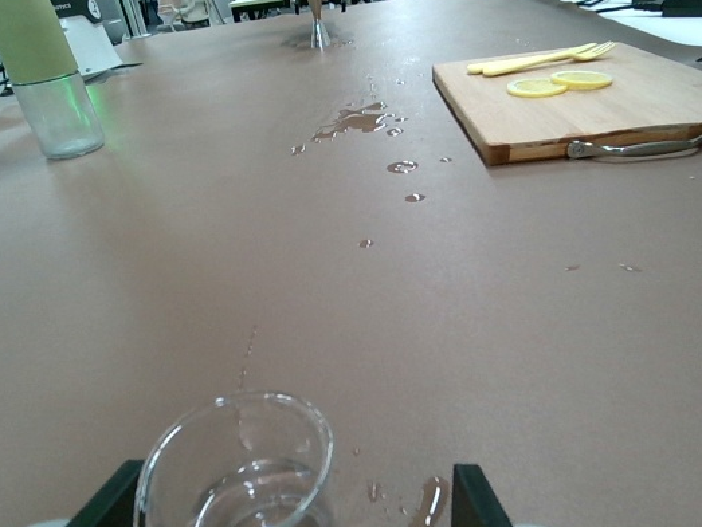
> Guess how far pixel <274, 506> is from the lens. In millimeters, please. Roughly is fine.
about 161 millimetres
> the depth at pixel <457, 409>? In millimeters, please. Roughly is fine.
about 205 millimetres
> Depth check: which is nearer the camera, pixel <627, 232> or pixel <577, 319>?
pixel <577, 319>
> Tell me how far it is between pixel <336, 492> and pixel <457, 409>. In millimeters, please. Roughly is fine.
about 59 millimetres
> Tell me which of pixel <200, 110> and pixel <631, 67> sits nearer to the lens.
pixel <631, 67>
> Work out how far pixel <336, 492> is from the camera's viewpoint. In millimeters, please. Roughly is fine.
about 179 millimetres
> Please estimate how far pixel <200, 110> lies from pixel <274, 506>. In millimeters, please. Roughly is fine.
about 636 millimetres
